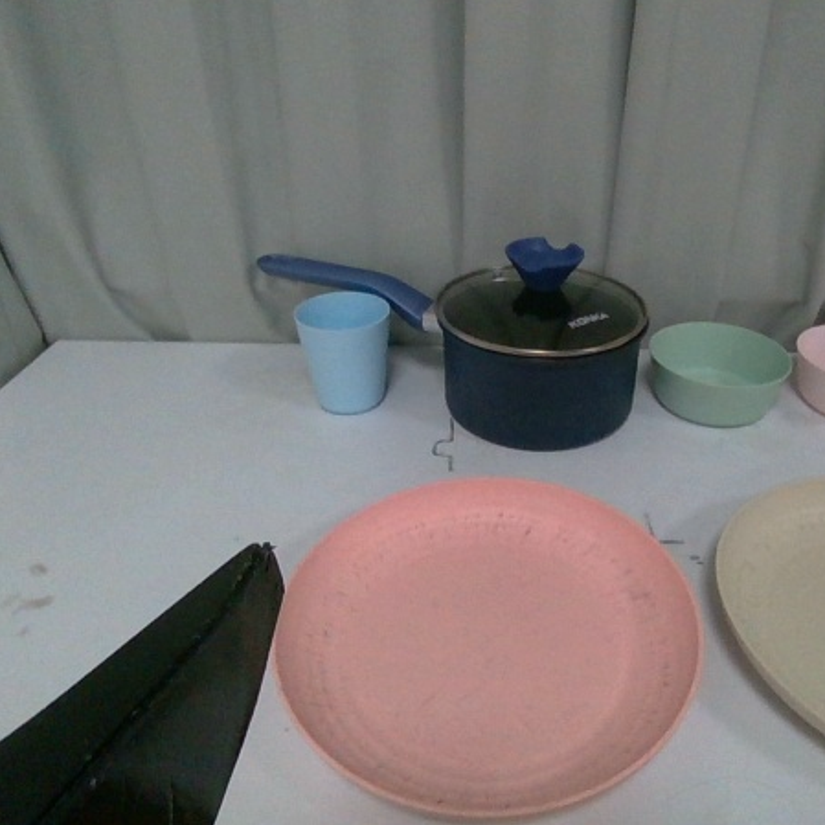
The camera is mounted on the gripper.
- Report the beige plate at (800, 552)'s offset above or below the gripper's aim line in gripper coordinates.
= down: 25.0 cm
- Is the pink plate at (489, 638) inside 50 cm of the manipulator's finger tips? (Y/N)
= Y
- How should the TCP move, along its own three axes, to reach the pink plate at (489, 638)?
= left: 1.2 cm, down: 25.5 cm, forward: 21.2 cm
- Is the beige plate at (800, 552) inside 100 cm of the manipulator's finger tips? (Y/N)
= Y
